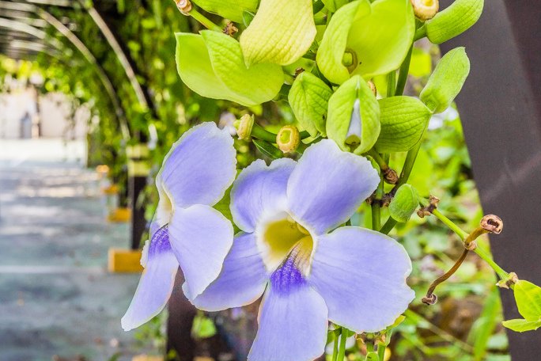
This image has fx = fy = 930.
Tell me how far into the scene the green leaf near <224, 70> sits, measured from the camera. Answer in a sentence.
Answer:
It's roughly 306 mm from the lens.
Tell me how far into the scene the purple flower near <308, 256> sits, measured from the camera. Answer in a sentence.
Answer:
It's roughly 325 mm from the lens.
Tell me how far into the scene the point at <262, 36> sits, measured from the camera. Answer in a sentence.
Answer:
It's roughly 299 mm from the lens.
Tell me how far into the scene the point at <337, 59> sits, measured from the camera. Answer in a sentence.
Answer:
It's roughly 293 mm from the lens.
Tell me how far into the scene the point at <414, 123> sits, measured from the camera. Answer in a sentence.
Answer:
It's roughly 308 mm from the lens.
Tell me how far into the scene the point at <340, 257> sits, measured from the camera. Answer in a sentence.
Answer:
It's roughly 301 mm from the lens.
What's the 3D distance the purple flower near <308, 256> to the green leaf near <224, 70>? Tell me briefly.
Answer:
Estimated: 71 mm.
